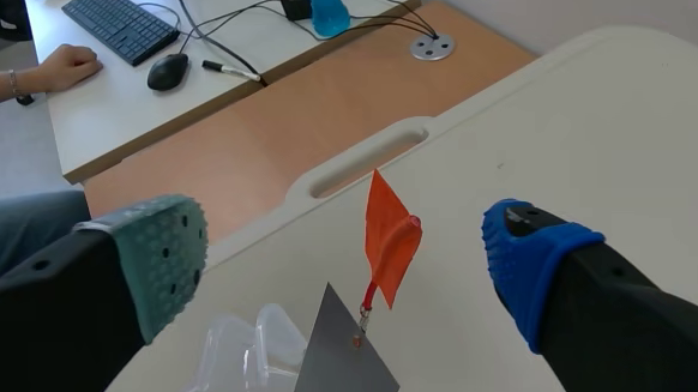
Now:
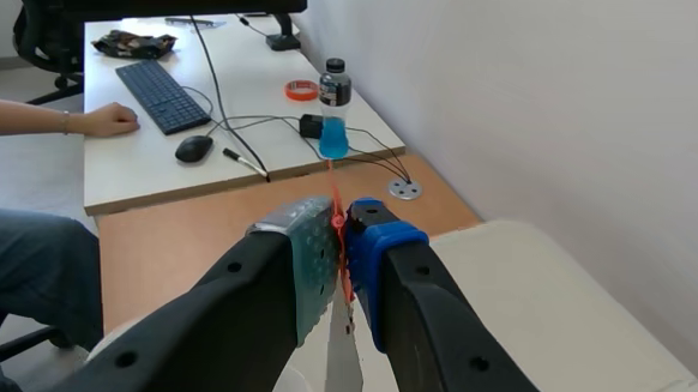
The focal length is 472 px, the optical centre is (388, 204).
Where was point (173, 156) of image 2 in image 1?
[146, 87]
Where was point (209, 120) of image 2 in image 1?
[178, 34]
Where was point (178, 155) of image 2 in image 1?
[151, 84]
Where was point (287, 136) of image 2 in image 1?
[272, 24]
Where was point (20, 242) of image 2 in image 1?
[31, 230]
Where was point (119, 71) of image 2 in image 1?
[66, 9]
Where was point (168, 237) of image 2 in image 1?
[165, 184]
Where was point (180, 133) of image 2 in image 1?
[149, 59]
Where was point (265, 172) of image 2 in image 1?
[257, 75]
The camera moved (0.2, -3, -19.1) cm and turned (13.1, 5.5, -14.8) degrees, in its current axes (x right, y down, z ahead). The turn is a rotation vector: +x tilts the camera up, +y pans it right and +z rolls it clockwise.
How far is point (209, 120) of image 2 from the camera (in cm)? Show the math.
Match in image 1: (178, 34)
Lens distortion: small
Without the rotation = (178, 34) rotated by (-13.1, -5.5, 14.8) degrees = (174, 91)
Parallax in x = 174 - 209 = -35 px
Pixels from centre = 174 - 388 = -214 px
Depth = (focal length · move right - pixels from centre · move ahead) / parallax = (472 · 0.2 - (-214) · (-19.1)) / (-35) = (94.4 - 4087.4) / (-35) = -3993 / (-35) = 114.1 cm
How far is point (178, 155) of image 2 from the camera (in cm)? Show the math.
Match in image 1: (151, 84)
Lens distortion: small
Without the rotation = (151, 84) rotated by (-13.1, -5.5, 14.8) degrees = (130, 128)
Parallax in x = 130 - 178 = -48 px
Pixels from centre = 130 - 388 = -258 px
Depth = (focal length · move right - pixels from centre · move ahead) / parallax = (472 · 0.2 - (-258) · (-19.1)) / (-48) = (94.4 - 4927.8) / (-48) = -4833.4 / (-48) = 100.7 cm
